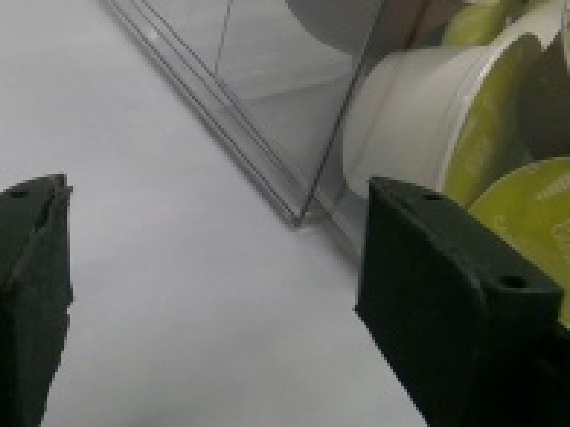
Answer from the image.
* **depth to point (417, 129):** 14.1 centimeters
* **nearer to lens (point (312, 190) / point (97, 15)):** point (312, 190)
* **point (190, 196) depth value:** 17.3 centimeters
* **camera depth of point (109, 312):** 14.2 centimeters
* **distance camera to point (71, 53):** 20.3 centimeters
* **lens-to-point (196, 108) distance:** 19.4 centimeters
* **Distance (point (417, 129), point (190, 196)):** 6.3 centimeters
